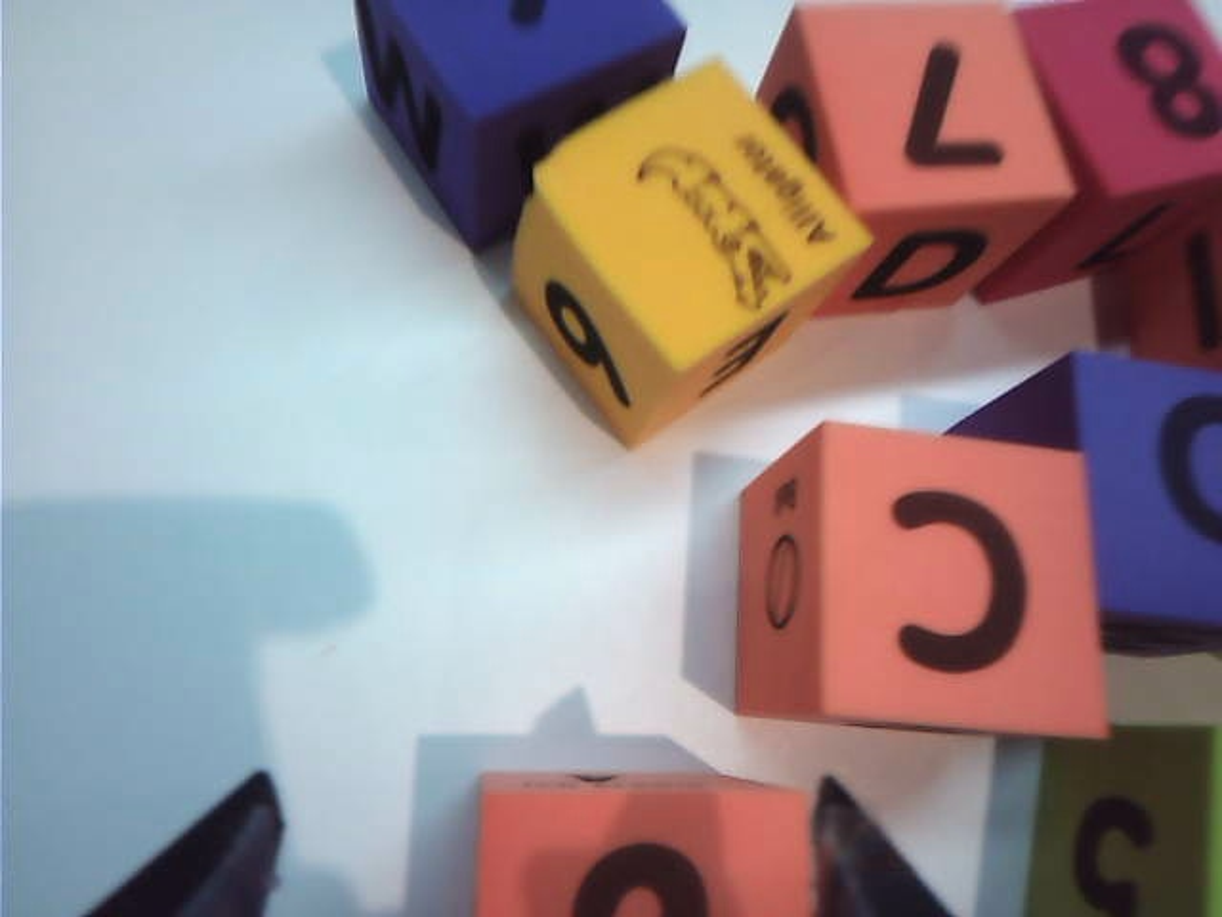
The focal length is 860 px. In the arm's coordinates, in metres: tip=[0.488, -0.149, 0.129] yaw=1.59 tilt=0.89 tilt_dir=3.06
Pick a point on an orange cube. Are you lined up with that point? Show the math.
Orange cube: at (642, 853)
Spot straight below the gripper: (533, 806)
Error right in the image ~ 0.016 m
Error up in the image ~ -0.005 m
Image right, in the arm's axes = (cos(yaw), sin(yaw)) = (cos(1.59), sin(1.59)) = (-0.019, 1.000)
Image up, in the arm's axes = (-sin(yaw), cos(yaw)) = (-1.000, -0.019)
Move = error right * image right + error up * image up = 0.016 * (-0.019, 1.000) + (-0.005) * (-1.000, -0.019) = (0.005, 0.016) m
Goal = tip + move = (0.488, -0.149) + (0.005, 0.016) = (0.493, -0.133) m
Distance to move = sqrt(0.005**2 + 0.016**2) = 0.017 m
Lined up (within 0.02 m)? 0.017 < 0.02, so yes
